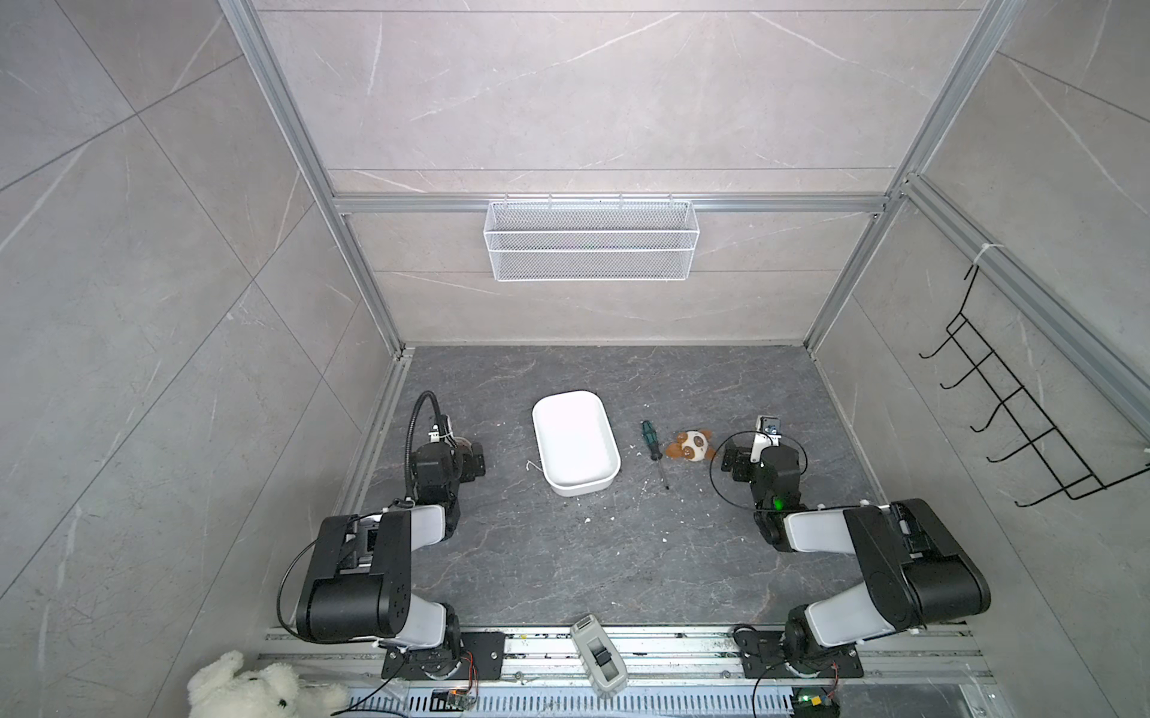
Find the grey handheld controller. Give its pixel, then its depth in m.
(598, 651), 0.721 m
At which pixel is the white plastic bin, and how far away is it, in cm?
(579, 450), 101.3 cm
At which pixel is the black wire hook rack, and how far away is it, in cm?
(964, 330), 77.8 cm
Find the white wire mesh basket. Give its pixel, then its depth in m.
(521, 245), 0.900 m
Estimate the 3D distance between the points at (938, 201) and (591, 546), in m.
0.926
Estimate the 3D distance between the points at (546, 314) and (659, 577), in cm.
70.0
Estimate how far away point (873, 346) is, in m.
1.023
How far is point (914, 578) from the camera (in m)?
0.453
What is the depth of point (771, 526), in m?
0.711
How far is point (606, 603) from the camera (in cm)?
80.7
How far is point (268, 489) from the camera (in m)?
0.769
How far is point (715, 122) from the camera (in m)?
0.827
